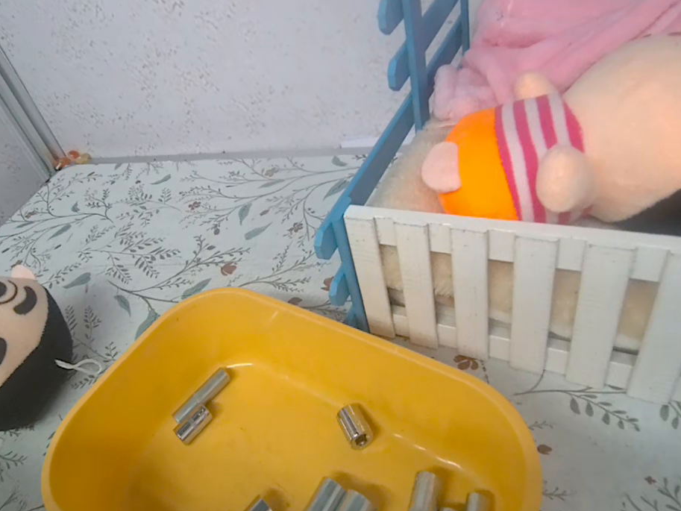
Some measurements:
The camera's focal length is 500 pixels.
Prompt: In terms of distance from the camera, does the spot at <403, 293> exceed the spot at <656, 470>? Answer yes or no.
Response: yes

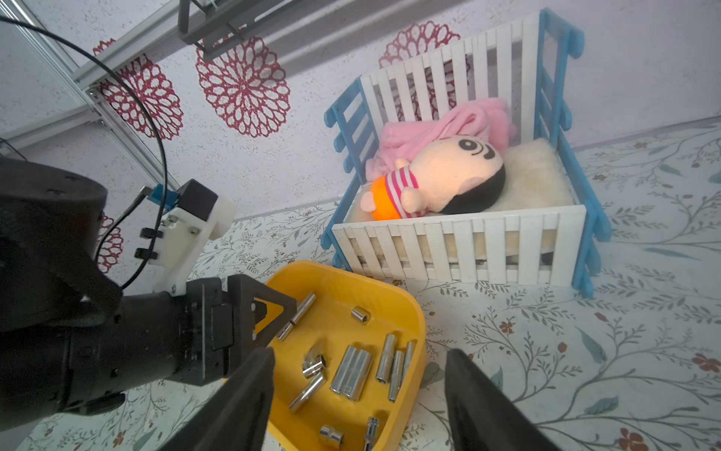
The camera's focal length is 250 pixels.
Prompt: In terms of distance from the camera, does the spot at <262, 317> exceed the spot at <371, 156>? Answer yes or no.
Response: no

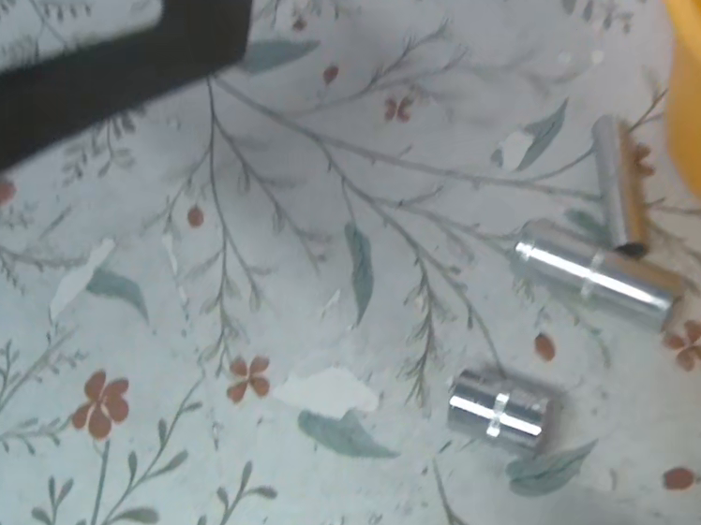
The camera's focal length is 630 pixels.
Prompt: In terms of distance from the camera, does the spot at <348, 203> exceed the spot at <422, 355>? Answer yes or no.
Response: yes

